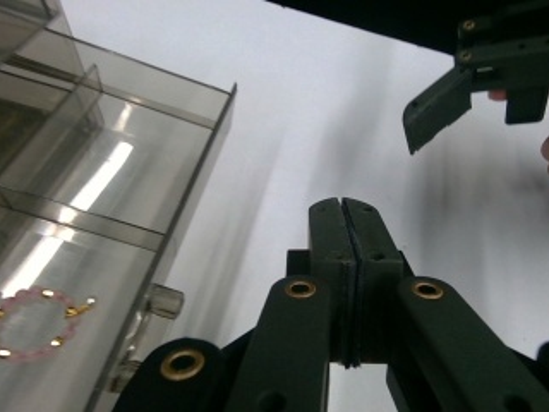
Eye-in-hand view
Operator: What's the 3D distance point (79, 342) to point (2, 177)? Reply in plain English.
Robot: Somewhere around 7.7 cm.
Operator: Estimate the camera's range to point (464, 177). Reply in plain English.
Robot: Roughly 24.2 cm from the viewpoint.
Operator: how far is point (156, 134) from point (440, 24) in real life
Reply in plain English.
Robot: 29.7 cm or so.
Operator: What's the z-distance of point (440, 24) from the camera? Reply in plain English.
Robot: Roughly 35.2 cm.
